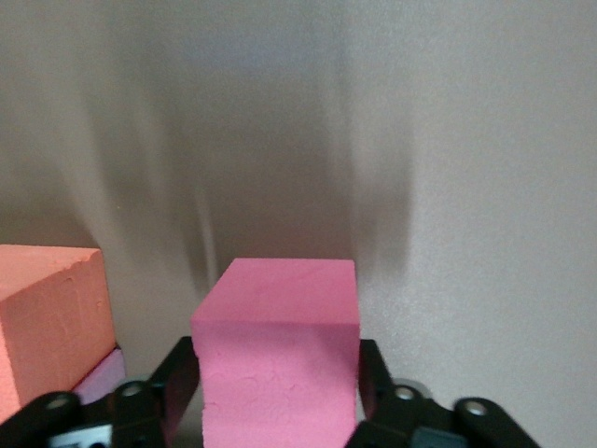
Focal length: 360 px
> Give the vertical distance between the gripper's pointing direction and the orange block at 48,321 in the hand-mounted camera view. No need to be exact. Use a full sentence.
The gripper-frame vertical offset from the gripper line to the orange block at 48,321 comes out to 1 in up.
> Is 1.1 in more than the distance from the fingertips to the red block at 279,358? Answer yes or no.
No.
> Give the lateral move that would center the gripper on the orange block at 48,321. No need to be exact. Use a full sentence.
The TCP must translate sideways to align with the orange block at 48,321, by 4 in left.
